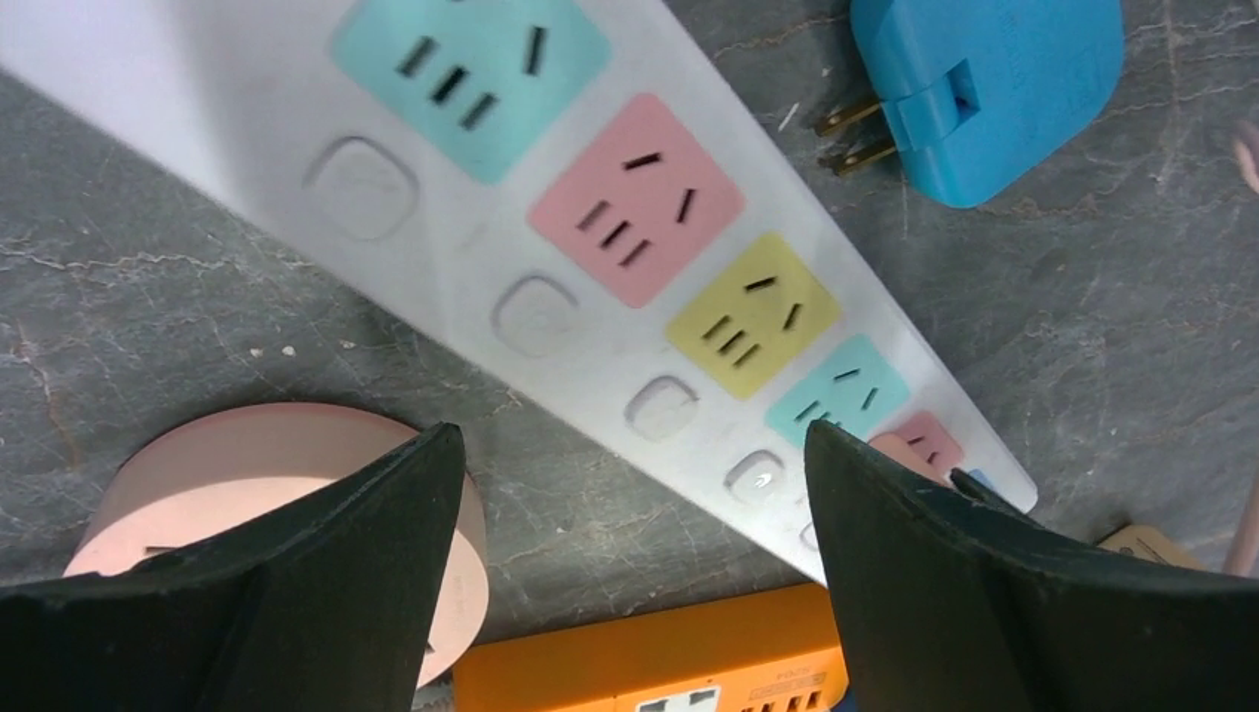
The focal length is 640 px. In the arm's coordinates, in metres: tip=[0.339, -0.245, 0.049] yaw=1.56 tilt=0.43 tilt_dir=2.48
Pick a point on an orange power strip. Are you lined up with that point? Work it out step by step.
Orange power strip: at (741, 653)
Going straight down, the gripper lands at: (622, 418)
Offset right in the image ≈ 0.047 m
Offset up in the image ≈ -0.131 m
Image right, in the arm's axes = (cos(yaw), sin(yaw)) = (cos(1.56), sin(1.56)) = (0.011, 1.000)
Image up, in the arm's axes = (-sin(yaw), cos(yaw)) = (-1.000, 0.011)
Move = offset right × image right + offset up × image up = 0.047 × (0.011, 1.000) + (-0.131) × (-1.000, 0.011) = (0.132, 0.046) m
New position = tip + move = (0.339, -0.245) + (0.132, 0.046) = (0.471, -0.199) m
Distance to move = √(0.132² + 0.046²) = 0.140 m
Lined up (within 0.02 m)? 0.140 ≥ 0.02, so no
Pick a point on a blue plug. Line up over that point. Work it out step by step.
Blue plug: at (993, 70)
Going straight down, the gripper lands at: (622, 418)
Offset right in the image ≈ 0.094 m
Offset up in the image ≈ 0.073 m
Image right, in the arm's axes = (cos(yaw), sin(yaw)) = (cos(1.56), sin(1.56)) = (0.011, 1.000)
Image up, in the arm's axes = (-sin(yaw), cos(yaw)) = (-1.000, 0.011)
Move = offset right × image right + offset up × image up = 0.094 × (0.011, 1.000) + 0.073 × (-1.000, 0.011) = (-0.072, 0.095) m
New position = tip + move = (0.339, -0.245) + (-0.072, 0.095) = (0.267, -0.150) m
Distance to move = √((-0.072)² + 0.095²) = 0.119 m
Already lined up (within 0.02 m)? 0.119 ≥ 0.02, so no
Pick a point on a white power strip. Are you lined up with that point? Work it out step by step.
White power strip: at (505, 155)
Going straight down, the gripper lands at: (622, 418)
Offset right in the image ≈ -0.021 m
Offset up in the image ≈ 0.065 m
Image right, in the arm's axes = (cos(yaw), sin(yaw)) = (cos(1.56), sin(1.56)) = (0.011, 1.000)
Image up, in the arm's axes = (-sin(yaw), cos(yaw)) = (-1.000, 0.011)
Move = offset right × image right + offset up × image up = -0.021 × (0.011, 1.000) + 0.065 × (-1.000, 0.011) = (-0.065, -0.020) m
New position = tip + move = (0.339, -0.245) + (-0.065, -0.020) = (0.274, -0.265) m
Distance to move = √((-0.065)² + (-0.020)²) = 0.068 m
Lined up (within 0.02 m)? 0.068 ≥ 0.02, so no
